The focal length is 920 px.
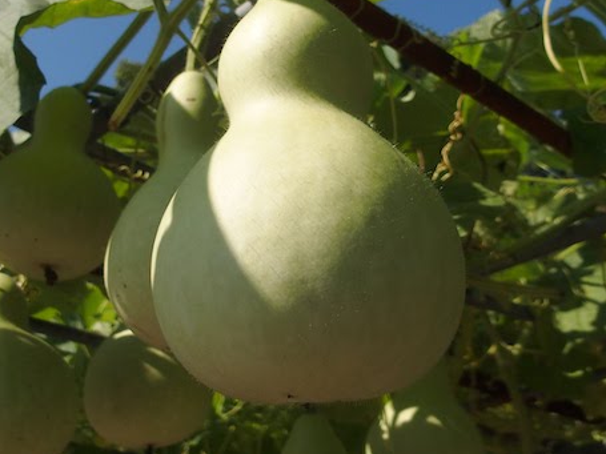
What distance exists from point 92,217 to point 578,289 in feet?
3.98

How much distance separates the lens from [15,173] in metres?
0.95

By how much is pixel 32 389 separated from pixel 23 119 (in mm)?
356

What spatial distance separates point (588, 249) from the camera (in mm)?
1919

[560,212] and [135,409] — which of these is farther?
[560,212]

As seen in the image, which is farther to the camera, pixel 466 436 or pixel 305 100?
pixel 466 436

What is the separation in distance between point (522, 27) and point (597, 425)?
4.46 ft

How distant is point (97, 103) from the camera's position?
1.19 meters

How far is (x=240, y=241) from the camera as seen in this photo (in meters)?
0.50

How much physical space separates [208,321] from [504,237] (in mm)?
1515

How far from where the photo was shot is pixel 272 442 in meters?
2.03

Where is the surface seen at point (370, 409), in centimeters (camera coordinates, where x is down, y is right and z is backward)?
(29, 11, -152)

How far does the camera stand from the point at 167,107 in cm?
85

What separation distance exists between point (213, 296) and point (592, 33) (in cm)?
130

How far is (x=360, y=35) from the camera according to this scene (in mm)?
677

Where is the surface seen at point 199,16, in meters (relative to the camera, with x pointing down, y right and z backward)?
(-0.28, -0.14, -1.21)

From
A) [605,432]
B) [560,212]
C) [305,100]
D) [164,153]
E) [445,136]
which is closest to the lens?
[305,100]

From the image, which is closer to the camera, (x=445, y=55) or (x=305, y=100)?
(x=305, y=100)

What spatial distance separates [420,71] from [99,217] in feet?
2.76

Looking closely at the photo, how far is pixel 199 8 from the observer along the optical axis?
1.28m

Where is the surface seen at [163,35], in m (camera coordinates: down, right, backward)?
(-0.18, -0.13, -0.86)

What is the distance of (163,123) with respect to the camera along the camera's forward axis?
33.3 inches

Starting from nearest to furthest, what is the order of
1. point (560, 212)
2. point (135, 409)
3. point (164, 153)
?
point (164, 153), point (135, 409), point (560, 212)
